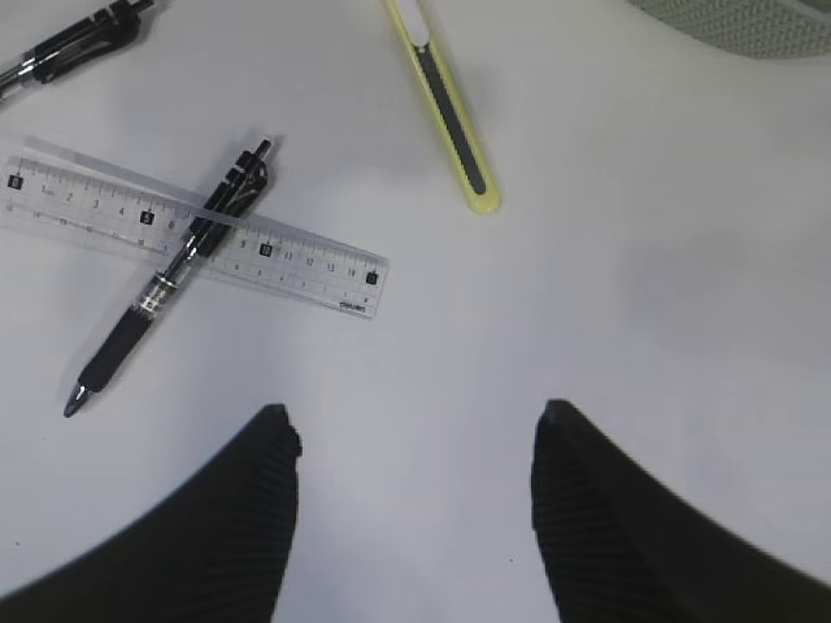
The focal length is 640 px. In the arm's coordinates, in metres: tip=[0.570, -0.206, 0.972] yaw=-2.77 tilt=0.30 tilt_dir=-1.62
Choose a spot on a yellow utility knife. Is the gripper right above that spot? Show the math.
Yellow utility knife: at (443, 96)
Going straight down, the gripper lands at: (355, 283)
Gap right in the picture ≈ 0.042 m
Gap up in the picture ≈ 0.086 m
Picture right, in the arm's axes = (cos(yaw), sin(yaw)) = (cos(-2.77), sin(-2.77)) = (-0.932, -0.363)
Picture up, in the arm's axes = (-sin(yaw), cos(yaw)) = (0.363, -0.932)
Move = gap right · picture right + gap up · picture up = 0.042 · (-0.932, -0.363) + 0.086 · (0.363, -0.932) = (-0.008, -0.095) m
Target = tip + move = (0.570, -0.206) + (-0.008, -0.095) = (0.562, -0.301) m
Distance to move = √((-0.008)² + (-0.095)²) = 0.095 m
Lined up (within 0.02 m)? 0.095 ≥ 0.02, so no
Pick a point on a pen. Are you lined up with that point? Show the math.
Pen: at (113, 26)
Going straight down, the gripper lands at: (355, 283)
Gap right in the picture ≈ -0.099 m
Gap up in the picture ≈ 0.110 m
Picture right, in the arm's axes = (cos(yaw), sin(yaw)) = (cos(-2.77), sin(-2.77)) = (-0.932, -0.363)
Picture up, in the arm's axes = (-sin(yaw), cos(yaw)) = (0.363, -0.932)
Move = gap right · picture right + gap up · picture up = -0.099 · (-0.932, -0.363) + 0.110 · (0.363, -0.932) = (0.132, -0.067) m
Target = tip + move = (0.570, -0.206) + (0.132, -0.067) = (0.702, -0.273) m
Distance to move = √(0.132² + (-0.067)²) = 0.148 m
Lined up (within 0.02 m)? 0.148 ≥ 0.02, so no
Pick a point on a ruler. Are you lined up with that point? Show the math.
Ruler: at (53, 201)
Going straight down, the gripper lands at: (355, 283)
Gap right in the picture ≈ -0.122 m
Gap up in the picture ≈ 0.038 m
Picture right, in the arm's axes = (cos(yaw), sin(yaw)) = (cos(-2.77), sin(-2.77)) = (-0.932, -0.363)
Picture up, in the arm's axes = (-sin(yaw), cos(yaw)) = (0.363, -0.932)
Move = gap right · picture right + gap up · picture up = -0.122 · (-0.932, -0.363) + 0.038 · (0.363, -0.932) = (0.127, 0.009) m
Target = tip + move = (0.570, -0.206) + (0.127, 0.009) = (0.697, -0.197) m
Distance to move = √(0.127² + 0.009²) = 0.127 m
Lined up (within 0.02 m)? 0.127 ≥ 0.02, so no
